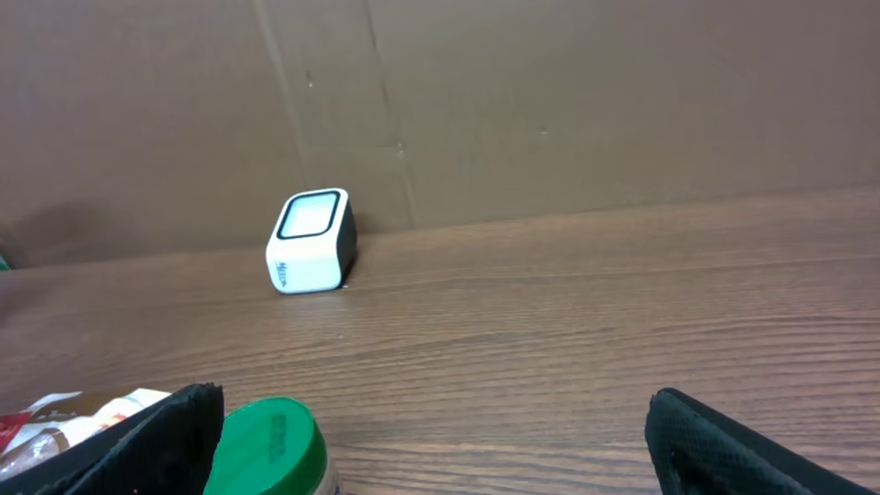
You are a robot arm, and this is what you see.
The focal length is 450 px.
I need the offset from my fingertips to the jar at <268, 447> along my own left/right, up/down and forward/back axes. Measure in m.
left 0.085 meters, down 0.114 meters, forward 0.088 meters

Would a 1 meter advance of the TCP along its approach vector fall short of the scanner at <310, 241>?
no

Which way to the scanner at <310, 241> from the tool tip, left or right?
left

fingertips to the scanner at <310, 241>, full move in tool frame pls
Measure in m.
left 0.149 meters, down 0.139 meters, forward 0.399 meters

